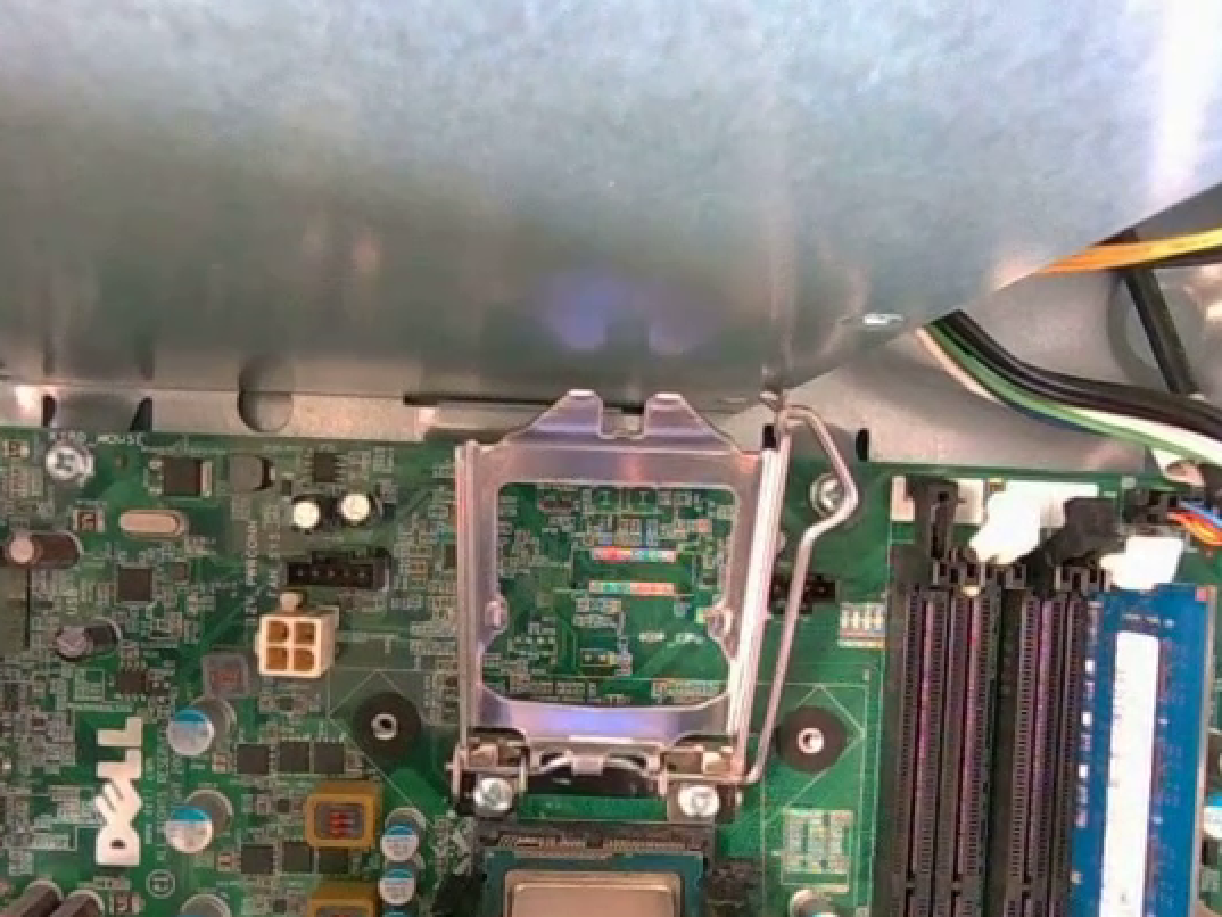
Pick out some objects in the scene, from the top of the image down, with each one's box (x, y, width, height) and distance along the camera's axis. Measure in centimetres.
- metal CPU socket bracket: [453, 391, 337, 424], 15.4 cm
- silver screw: [43, 441, 50, 41], 15.5 cm
- silver screw: [808, 471, 36, 46], 15.7 cm
- cylindrical capacitor: [5, 530, 77, 39], 14.5 cm
- cylindrical capacitor: [52, 619, 69, 43], 14.9 cm
- cylindrical capacitor: [166, 696, 68, 62], 14.9 cm
- silver screw: [471, 776, 46, 39], 15.7 cm
- silver screw: [676, 783, 45, 36], 15.8 cm
- cylindrical capacitor: [164, 790, 68, 63], 14.9 cm
- cylindrical capacitor: [378, 867, 41, 41], 15.1 cm

